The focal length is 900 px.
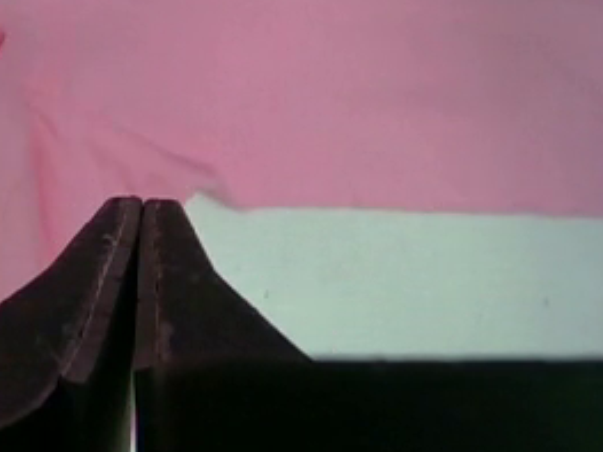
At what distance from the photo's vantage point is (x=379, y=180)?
0.40 metres

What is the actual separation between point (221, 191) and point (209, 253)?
2.5 centimetres

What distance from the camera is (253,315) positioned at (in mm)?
95

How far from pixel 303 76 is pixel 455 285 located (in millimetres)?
149

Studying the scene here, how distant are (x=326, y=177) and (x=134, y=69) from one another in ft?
0.35

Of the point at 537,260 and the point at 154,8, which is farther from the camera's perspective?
the point at 537,260

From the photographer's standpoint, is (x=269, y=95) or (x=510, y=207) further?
(x=510, y=207)

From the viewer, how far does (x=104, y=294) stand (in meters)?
0.10

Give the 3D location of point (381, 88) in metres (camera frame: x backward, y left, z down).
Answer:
(-0.387, -0.034, -0.059)

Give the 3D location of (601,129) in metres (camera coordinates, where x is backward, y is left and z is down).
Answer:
(-0.497, -0.157, -0.052)

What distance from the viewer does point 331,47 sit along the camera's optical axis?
36.2cm

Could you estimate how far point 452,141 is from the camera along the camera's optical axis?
426 mm

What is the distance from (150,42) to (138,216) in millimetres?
193

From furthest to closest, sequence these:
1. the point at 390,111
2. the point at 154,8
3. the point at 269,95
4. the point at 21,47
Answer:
the point at 390,111 > the point at 269,95 > the point at 154,8 > the point at 21,47

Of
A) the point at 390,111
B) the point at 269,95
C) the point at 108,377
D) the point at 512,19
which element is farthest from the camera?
the point at 512,19

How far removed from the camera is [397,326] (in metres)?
0.43

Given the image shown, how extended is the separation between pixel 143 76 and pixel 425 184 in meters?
0.16

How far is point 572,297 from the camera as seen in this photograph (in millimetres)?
521

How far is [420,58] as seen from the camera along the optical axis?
0.40 m

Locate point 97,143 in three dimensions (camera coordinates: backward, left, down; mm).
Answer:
(-308, 72, -29)

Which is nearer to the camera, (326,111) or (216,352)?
(216,352)

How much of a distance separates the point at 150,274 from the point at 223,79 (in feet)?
0.78

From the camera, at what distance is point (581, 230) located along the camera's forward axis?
1.674 ft
